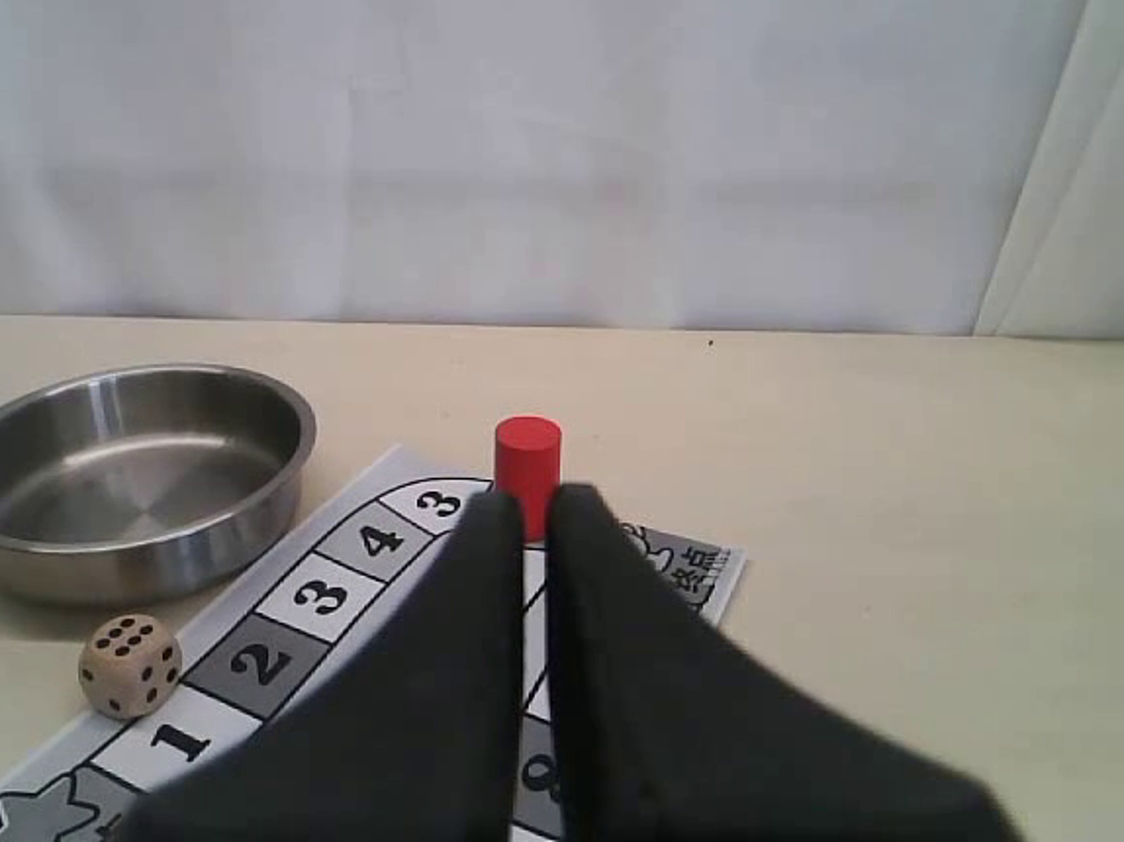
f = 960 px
the die physical width (cm): 3.8
